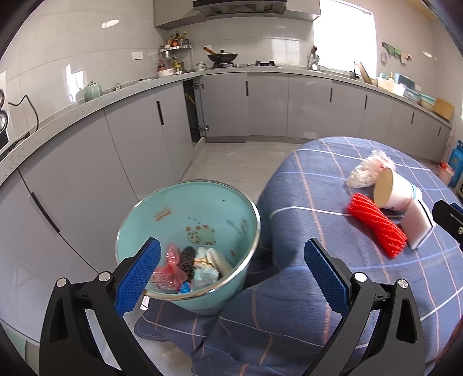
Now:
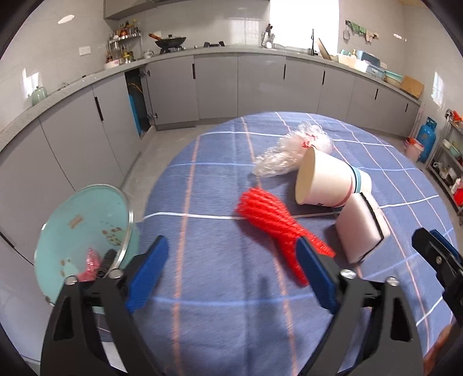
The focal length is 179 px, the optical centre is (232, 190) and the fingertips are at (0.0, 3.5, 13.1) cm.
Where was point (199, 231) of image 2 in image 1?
[326, 221]
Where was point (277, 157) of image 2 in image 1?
[365, 173]
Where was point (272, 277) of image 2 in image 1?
[374, 253]
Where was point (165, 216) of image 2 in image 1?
[299, 209]
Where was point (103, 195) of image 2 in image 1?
[203, 191]
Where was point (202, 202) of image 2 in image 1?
[320, 201]
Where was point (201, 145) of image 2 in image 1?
[301, 159]
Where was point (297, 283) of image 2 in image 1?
[387, 257]
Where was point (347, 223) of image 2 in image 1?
[410, 221]
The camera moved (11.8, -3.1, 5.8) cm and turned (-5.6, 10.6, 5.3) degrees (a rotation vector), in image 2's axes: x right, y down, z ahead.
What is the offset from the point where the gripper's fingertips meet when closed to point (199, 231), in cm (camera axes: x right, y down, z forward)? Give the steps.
Same point in image 1: (326, 221)
Lens distortion: too large to triangulate
Depth by eye ≈ 17.2 cm
Right of the camera ≈ -3.2 cm
Down from the camera ≈ 4.1 cm
From the fingertips = (right, down, depth) - fingertips = (-3.2, 4.1, 17.2) - (0.0, 3.5, 13.1) = (-3.2, 0.6, 4.1) cm
Would closing now pinch that exact spot? no
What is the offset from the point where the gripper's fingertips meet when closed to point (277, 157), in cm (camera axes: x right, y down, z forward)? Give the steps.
Same point in image 1: (365, 173)
Lens distortion: too large to triangulate
Depth by eye ≈ 21.8 cm
Right of the camera ≈ 5.7 cm
Down from the camera ≈ -4.2 cm
From the fingertips = (right, down, depth) - fingertips = (5.7, -4.2, 21.8) - (0.0, 3.5, 13.1) = (5.7, -7.7, 8.7) cm
Would closing now pinch that exact spot? no
